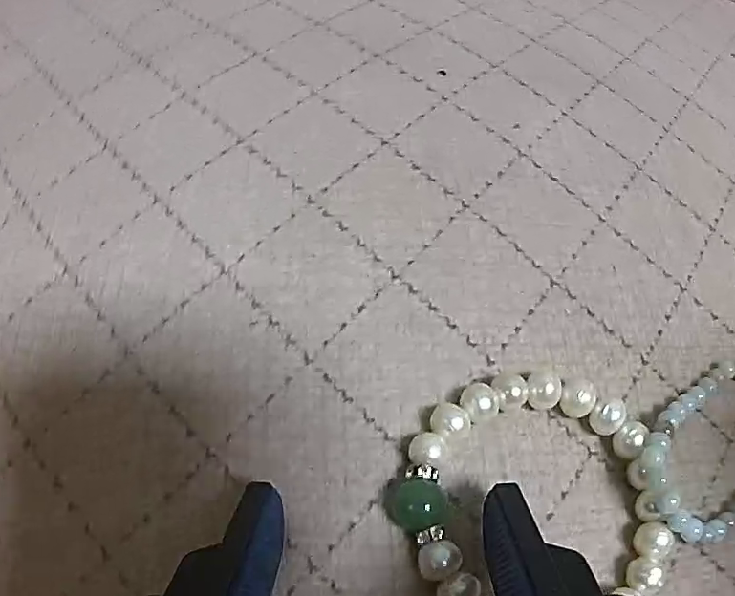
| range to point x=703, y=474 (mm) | 129 |
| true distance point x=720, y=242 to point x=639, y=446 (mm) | 91 |
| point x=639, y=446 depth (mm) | 130 |
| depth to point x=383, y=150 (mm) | 183 |
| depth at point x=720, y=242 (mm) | 176 |
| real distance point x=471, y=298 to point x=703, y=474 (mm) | 78 |
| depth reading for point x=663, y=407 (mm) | 139 |
